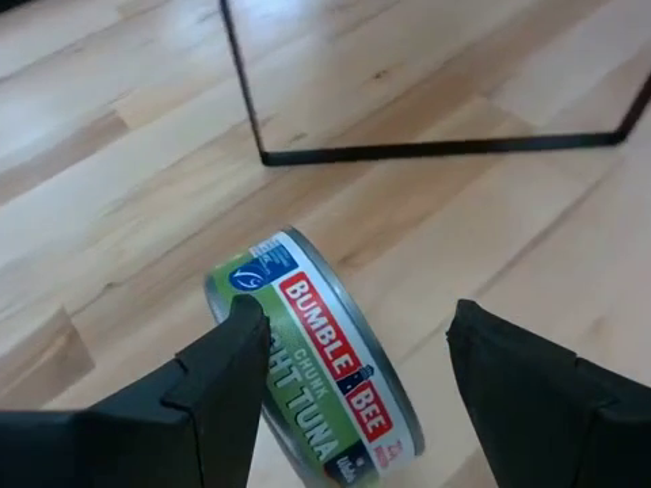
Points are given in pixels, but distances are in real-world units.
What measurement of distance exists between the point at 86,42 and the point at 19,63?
4.7 centimetres

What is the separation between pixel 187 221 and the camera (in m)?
0.222

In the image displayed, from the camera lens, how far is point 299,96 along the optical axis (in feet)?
0.872

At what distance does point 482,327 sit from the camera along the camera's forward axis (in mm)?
89

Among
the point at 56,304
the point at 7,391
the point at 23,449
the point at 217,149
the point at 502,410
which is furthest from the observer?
the point at 217,149

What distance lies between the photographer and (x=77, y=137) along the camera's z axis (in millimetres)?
259

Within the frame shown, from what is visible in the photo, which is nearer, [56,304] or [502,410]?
[502,410]

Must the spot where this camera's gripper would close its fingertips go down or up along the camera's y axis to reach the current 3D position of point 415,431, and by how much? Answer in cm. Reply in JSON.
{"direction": "down", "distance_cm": 2.7}

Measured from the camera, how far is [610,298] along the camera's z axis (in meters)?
0.187

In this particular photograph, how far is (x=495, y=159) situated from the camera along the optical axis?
231 mm

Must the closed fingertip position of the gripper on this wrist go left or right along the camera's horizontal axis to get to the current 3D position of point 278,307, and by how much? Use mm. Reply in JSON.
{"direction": "left", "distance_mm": 19}

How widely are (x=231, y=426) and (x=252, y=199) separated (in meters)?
0.163

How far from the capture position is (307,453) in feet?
0.335

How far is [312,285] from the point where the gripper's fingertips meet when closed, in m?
0.015

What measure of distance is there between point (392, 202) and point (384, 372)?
0.127 m

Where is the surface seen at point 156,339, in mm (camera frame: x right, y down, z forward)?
(-74, 42, 189)

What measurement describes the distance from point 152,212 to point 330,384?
16.2 centimetres

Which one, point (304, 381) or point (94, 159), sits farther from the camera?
point (94, 159)

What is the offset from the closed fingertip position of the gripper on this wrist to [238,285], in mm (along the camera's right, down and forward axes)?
(-30, -10, 3)

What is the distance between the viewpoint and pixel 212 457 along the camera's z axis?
65mm

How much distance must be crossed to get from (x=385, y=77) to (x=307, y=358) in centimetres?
21.5

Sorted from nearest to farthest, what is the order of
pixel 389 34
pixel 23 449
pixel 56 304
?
pixel 23 449 → pixel 56 304 → pixel 389 34

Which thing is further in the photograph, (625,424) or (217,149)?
(217,149)

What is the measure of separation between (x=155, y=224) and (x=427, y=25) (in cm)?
21.9

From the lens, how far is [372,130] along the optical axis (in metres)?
0.247

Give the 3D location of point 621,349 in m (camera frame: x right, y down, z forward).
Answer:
(0.119, 0.042, 0.176)

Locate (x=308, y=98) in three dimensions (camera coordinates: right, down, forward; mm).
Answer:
(-10, -88, 265)
